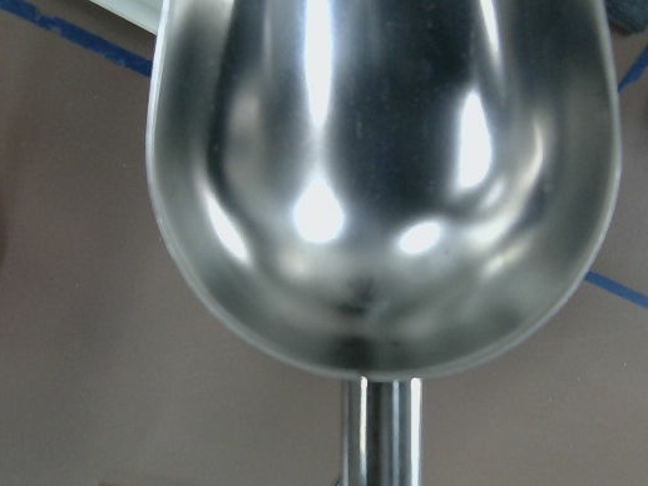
### Is a scoop visible?
yep

### Estimate the camera's range to point (97, 271). Answer in mm. Use a full sentence.
Point (97, 271) lies at roughly 413 mm from the camera.

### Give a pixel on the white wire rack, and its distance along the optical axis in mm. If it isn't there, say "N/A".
N/A

### Relative to the camera, is point (107, 316) farther off than point (318, 94)?
yep

